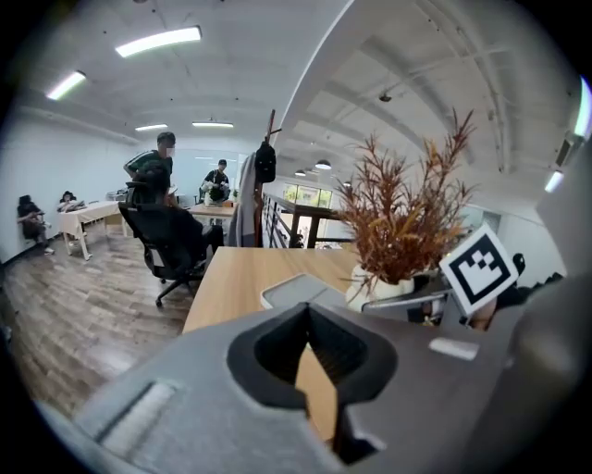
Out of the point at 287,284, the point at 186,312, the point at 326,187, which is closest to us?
the point at 287,284

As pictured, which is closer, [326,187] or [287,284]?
[287,284]

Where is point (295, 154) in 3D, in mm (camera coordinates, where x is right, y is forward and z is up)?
(-251, 5686, 3629)

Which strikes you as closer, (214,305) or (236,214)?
(214,305)

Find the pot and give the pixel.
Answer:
(378,290)

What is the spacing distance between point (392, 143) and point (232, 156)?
560.3cm

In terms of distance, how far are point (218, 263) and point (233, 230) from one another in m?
0.491

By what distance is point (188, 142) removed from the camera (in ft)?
11.163

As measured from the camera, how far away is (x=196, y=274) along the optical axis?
128.1 cm

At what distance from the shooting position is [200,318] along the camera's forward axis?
11.06 inches

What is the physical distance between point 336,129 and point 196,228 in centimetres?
488.3

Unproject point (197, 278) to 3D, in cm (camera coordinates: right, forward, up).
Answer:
(-109.9, 124.9, -45.2)

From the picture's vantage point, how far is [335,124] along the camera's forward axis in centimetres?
360.5

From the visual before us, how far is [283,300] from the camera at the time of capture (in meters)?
0.395

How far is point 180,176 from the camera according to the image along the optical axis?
3.605 metres

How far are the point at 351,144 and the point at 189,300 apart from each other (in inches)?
228.55

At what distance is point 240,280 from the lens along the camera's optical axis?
469 millimetres

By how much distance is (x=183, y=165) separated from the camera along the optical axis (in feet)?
11.736
